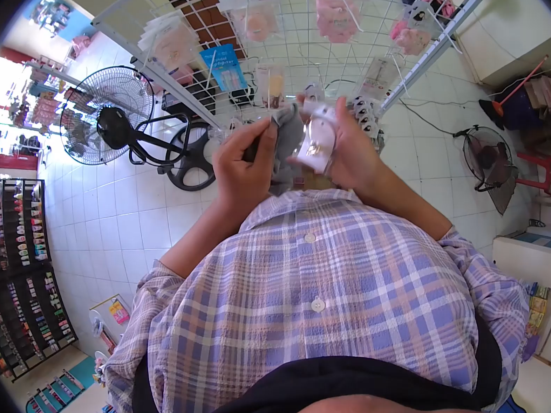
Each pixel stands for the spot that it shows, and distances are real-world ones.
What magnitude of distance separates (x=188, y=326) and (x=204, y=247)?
147mm

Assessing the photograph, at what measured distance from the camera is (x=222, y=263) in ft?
0.746

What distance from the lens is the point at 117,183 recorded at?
148.1cm

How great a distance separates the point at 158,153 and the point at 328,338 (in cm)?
155.8

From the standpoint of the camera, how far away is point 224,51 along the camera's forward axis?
38.3cm

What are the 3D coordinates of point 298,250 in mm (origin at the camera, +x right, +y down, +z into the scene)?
(24, 46, 220)

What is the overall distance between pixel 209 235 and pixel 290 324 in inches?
6.64

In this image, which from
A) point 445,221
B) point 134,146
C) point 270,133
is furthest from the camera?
point 134,146

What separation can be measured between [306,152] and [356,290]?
22.3cm

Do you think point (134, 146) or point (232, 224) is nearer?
point (232, 224)

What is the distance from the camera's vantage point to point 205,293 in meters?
0.187

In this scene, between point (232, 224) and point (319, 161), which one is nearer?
point (232, 224)

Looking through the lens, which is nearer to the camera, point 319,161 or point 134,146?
point 319,161

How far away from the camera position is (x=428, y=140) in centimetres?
120.8

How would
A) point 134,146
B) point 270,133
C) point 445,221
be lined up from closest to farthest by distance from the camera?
point 270,133
point 445,221
point 134,146

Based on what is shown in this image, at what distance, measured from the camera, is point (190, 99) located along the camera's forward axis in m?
0.595

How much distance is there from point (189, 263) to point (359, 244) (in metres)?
0.233

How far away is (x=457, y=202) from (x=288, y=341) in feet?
5.566

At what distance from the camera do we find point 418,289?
13.4cm

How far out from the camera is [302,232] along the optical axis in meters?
0.241

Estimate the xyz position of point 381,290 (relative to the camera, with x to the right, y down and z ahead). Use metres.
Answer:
(0.091, 0.072, 0.160)

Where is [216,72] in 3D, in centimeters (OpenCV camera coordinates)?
(-15.2, -33.9, 45.4)

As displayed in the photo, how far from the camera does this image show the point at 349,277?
17.8 centimetres
